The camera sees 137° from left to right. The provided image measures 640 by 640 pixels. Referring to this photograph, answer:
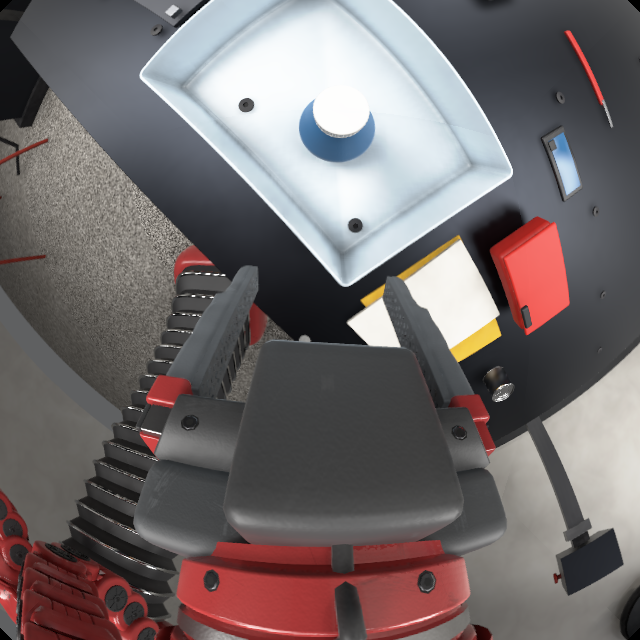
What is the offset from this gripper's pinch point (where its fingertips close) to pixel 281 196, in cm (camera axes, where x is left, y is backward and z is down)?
(5.0, -14.8, -13.4)

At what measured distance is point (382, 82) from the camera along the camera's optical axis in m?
0.254

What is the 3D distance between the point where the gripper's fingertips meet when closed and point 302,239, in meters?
0.137

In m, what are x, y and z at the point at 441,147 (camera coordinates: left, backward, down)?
(-0.174, -0.300, -0.247)

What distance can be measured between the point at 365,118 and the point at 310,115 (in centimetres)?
6.9

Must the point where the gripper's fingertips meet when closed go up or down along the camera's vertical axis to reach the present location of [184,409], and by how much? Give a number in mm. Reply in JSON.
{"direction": "down", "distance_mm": 46}

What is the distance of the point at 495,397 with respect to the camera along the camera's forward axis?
1.681ft

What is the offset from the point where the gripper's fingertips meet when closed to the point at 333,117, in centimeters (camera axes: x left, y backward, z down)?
(-0.7, 4.0, -9.6)

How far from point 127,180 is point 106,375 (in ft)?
6.037

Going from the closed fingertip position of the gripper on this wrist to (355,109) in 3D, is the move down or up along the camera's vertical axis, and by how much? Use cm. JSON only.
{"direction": "up", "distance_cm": 10.0}

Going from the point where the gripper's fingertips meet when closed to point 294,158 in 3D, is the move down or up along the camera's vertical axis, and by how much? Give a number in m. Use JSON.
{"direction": "up", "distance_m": 0.200}

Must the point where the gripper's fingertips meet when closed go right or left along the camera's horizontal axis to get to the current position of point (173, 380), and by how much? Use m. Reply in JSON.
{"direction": "left", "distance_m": 0.048}

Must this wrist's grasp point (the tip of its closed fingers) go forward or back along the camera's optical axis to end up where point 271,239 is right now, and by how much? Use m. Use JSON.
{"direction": "forward", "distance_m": 0.229}

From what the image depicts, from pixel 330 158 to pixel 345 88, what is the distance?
92 mm

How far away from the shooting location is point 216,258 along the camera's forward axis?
0.415 meters

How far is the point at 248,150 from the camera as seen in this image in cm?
31.5

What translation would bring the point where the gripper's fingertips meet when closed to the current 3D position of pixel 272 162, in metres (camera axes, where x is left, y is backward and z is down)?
(0.068, -0.160, -0.197)

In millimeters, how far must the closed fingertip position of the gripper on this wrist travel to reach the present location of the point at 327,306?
294

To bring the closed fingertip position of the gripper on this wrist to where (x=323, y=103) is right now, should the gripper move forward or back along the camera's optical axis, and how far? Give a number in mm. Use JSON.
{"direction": "back", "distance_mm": 45}

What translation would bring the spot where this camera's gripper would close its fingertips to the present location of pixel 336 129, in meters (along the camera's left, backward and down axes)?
(-0.009, 0.036, -0.089)
